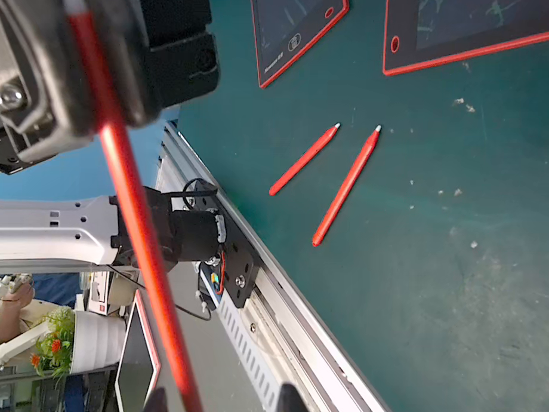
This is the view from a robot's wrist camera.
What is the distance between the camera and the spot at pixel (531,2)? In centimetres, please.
Depth: 24.2 centimetres.
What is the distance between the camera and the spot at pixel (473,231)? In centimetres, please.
Depth: 26.4 centimetres.
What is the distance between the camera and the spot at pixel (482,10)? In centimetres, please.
Depth: 26.3 centimetres.
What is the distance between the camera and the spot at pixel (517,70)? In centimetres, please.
Depth: 24.8 centimetres.
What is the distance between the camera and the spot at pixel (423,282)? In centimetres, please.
Depth: 29.0 centimetres.
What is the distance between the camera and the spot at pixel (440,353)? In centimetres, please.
Depth: 27.8 centimetres.
